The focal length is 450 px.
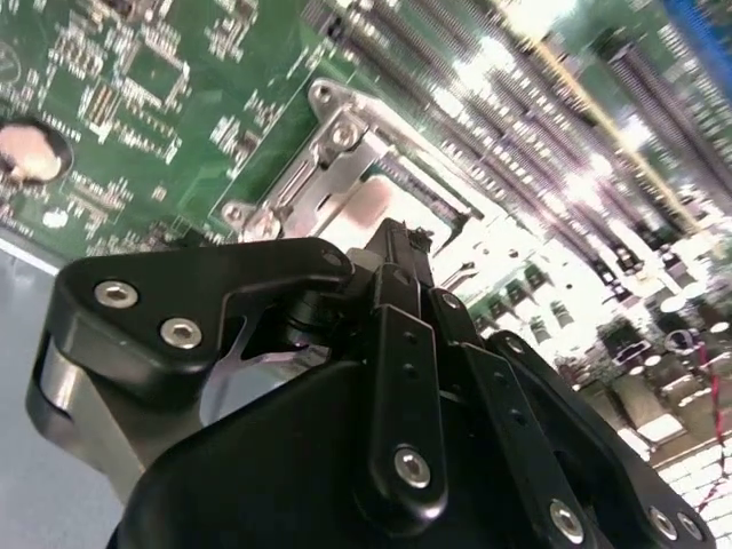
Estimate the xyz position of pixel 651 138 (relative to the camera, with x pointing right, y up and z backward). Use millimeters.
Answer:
(98, 46, -153)

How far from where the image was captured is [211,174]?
16.2 centimetres

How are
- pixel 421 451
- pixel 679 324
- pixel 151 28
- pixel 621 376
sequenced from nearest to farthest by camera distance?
pixel 421 451
pixel 151 28
pixel 679 324
pixel 621 376

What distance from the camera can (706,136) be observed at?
14.9 centimetres

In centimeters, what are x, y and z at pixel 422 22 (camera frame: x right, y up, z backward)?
(1.7, 7.3, -13.2)

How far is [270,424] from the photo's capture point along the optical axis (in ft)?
0.224

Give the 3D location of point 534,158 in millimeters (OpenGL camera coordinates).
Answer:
(59, 39, -156)

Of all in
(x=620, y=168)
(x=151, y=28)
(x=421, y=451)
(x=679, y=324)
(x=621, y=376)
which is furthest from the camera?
(x=621, y=376)

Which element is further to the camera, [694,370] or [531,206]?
[694,370]

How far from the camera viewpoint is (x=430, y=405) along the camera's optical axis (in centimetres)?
7.7

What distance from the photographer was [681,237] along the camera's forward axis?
16.4 centimetres

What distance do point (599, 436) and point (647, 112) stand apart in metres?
0.108

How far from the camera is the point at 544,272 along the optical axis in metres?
0.186

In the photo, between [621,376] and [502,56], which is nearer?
[502,56]

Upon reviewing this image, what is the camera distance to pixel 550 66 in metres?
0.140

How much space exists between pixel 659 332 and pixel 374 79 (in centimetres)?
16.8

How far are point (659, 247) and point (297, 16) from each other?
0.148 metres

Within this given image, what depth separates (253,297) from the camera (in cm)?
9.3

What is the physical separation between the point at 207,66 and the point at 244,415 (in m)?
0.118

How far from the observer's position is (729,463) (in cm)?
18.3

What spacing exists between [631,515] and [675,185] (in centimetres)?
13.1

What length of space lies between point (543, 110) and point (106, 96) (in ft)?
0.470

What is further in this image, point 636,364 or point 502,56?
point 636,364
